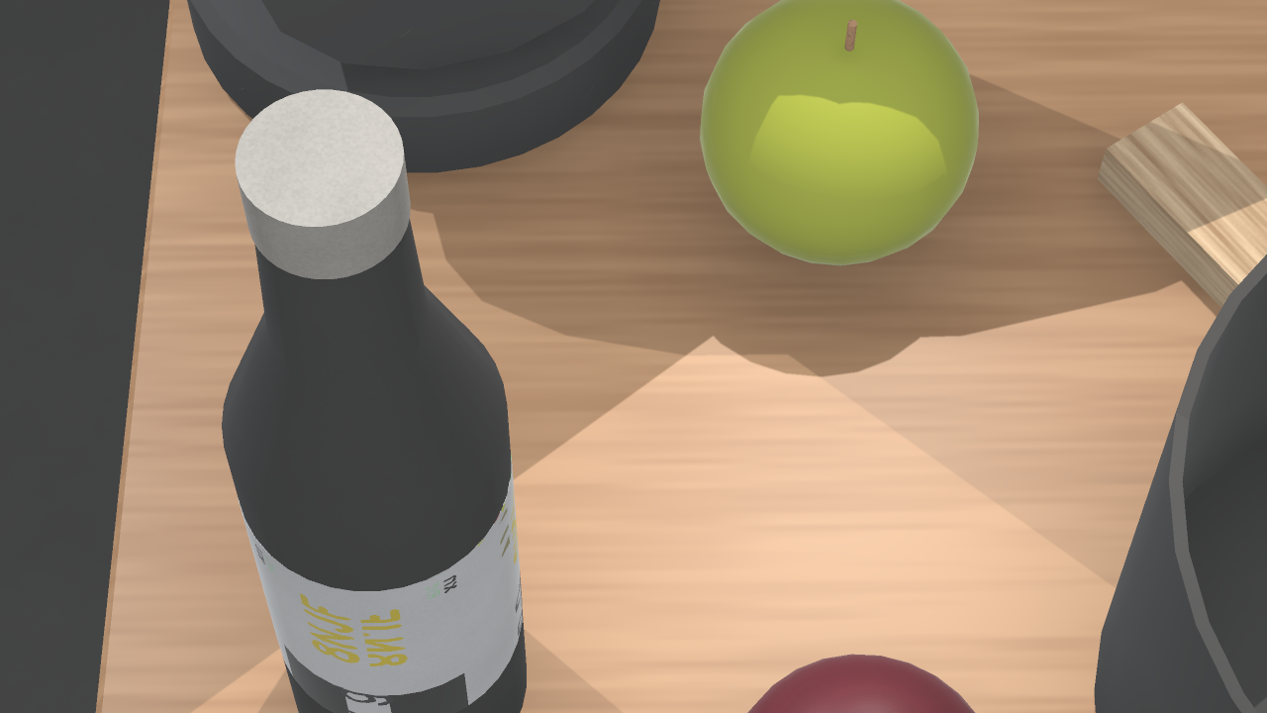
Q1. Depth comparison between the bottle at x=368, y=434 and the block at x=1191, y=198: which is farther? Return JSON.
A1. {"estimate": "block"}

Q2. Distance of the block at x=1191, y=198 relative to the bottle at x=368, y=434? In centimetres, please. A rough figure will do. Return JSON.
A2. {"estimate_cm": 31}

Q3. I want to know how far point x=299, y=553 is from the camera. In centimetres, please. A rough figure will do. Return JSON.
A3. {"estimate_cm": 51}

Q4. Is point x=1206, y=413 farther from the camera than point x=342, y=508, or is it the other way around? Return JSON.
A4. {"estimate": "point x=1206, y=413"}

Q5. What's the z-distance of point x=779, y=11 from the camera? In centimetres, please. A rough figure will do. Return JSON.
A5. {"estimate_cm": 67}

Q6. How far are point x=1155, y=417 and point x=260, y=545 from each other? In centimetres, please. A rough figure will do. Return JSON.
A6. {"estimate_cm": 27}

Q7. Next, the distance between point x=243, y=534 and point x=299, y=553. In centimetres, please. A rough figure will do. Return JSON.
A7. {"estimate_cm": 15}

